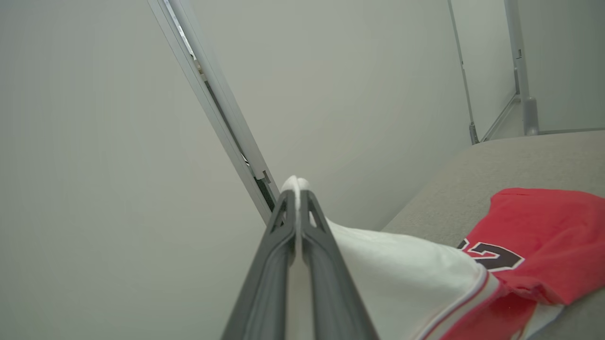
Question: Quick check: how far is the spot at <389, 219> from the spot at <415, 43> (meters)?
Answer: 0.656

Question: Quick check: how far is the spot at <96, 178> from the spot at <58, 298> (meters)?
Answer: 0.215

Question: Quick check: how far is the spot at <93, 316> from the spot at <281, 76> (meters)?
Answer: 0.637

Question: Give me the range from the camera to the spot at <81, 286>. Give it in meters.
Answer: 0.387

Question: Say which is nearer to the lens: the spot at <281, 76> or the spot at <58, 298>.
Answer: spot at <58, 298>

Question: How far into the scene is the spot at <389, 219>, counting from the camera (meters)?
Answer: 0.843

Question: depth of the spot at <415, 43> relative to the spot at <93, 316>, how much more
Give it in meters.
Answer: 0.429

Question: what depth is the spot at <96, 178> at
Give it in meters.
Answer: 0.397

